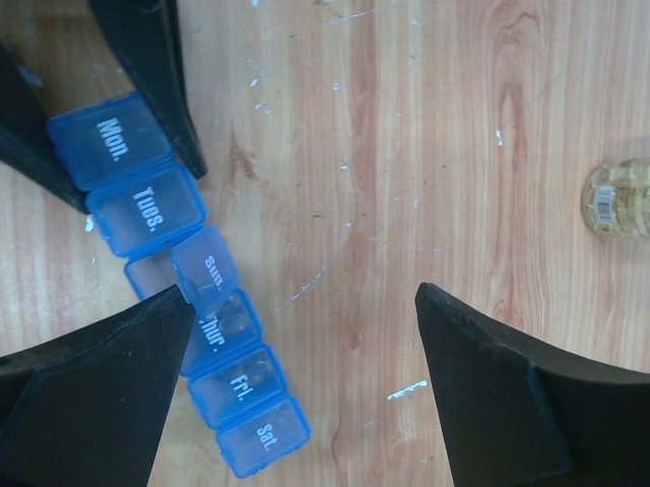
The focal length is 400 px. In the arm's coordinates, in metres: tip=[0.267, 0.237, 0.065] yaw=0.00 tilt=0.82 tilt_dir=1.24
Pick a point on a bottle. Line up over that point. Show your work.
Bottle: at (616, 188)
Going straight down, the gripper lands at: (275, 270)
Error right in the picture: about 0.200 m
Error up in the picture: about 0.043 m
Picture right, in the arm's axes = (cos(yaw), sin(yaw)) = (cos(0.00), sin(0.00)) = (1.000, 0.000)
Picture up, in the arm's axes = (-sin(yaw), cos(yaw)) = (0.000, 1.000)
Move = error right * picture right + error up * picture up = 0.200 * (1.000, 0.000) + 0.043 * (0.000, 1.000) = (0.200, 0.043) m
Goal = tip + move = (0.267, 0.237) + (0.200, 0.043) = (0.467, 0.280) m
Distance to move = sqrt(0.200^2 + 0.043^2) = 0.205 m
Lined up before moving (within 0.02 m)? 0.205 >= 0.02, so no
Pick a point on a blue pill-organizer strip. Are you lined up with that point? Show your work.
Blue pill-organizer strip: at (114, 149)
Going straight down, the gripper lands at: (275, 270)
Error right in the picture: about -0.066 m
Error up in the picture: about 0.053 m
Picture right, in the arm's axes = (cos(yaw), sin(yaw)) = (cos(0.00), sin(0.00)) = (1.000, 0.000)
Picture up, in the arm's axes = (-sin(yaw), cos(yaw)) = (0.000, 1.000)
Move = error right * picture right + error up * picture up = -0.066 * (1.000, 0.000) + 0.053 * (0.000, 1.000) = (-0.066, 0.053) m
Goal = tip + move = (0.267, 0.237) + (-0.066, 0.053) = (0.201, 0.290) m
Distance to move = sqrt((-0.066)^2 + 0.053^2) = 0.085 m
Lined up (within 0.02 m)? 0.085 >= 0.02, so no
